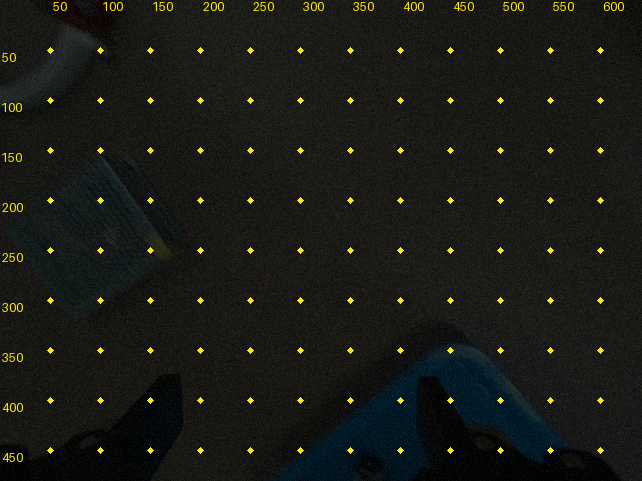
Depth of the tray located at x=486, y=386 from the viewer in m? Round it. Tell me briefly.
The tray located at x=486, y=386 sits about 0.37 m away.

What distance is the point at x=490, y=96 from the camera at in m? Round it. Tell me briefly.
It's roughly 0.35 m from the lens.

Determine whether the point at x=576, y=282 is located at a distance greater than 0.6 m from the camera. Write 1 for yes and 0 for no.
0

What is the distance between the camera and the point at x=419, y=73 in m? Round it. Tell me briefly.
Roughly 0.35 m.

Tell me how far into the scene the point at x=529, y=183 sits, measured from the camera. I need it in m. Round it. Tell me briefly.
0.36 m from the camera.

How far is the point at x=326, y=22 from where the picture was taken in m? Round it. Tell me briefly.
It's about 0.35 m away.

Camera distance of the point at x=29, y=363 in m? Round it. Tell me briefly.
It's about 0.39 m away.

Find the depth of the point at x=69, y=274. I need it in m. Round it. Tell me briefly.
It's roughly 0.35 m from the lens.

